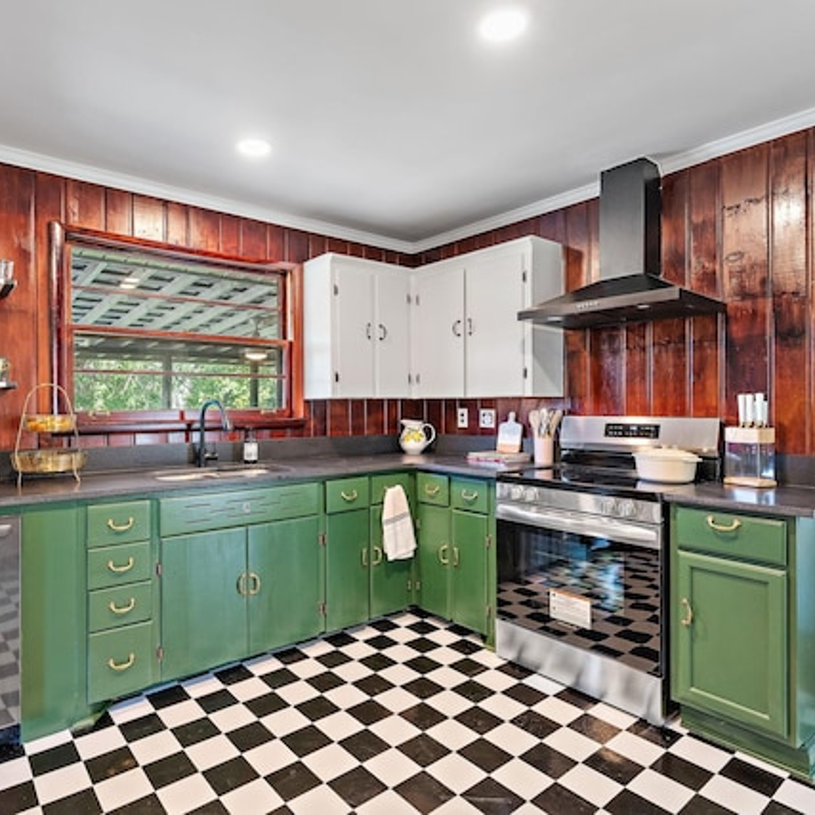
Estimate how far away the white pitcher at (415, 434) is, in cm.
386.9
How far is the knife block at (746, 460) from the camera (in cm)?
238.3
